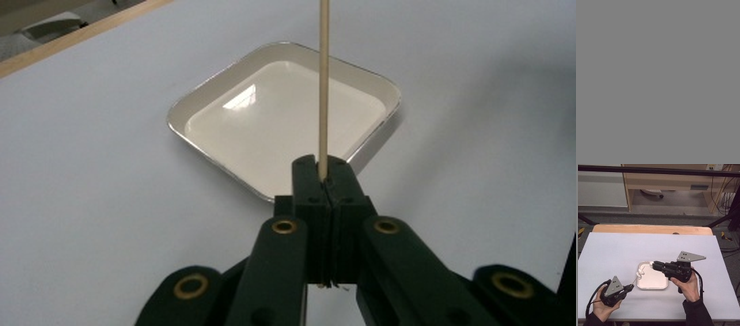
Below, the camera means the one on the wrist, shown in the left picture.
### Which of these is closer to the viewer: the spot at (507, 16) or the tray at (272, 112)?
the tray at (272, 112)

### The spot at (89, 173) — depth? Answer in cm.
22.9cm

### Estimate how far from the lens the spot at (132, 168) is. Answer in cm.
22.9cm

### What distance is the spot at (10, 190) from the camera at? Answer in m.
0.223m

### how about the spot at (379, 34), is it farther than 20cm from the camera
yes

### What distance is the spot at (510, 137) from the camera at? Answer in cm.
22.1cm

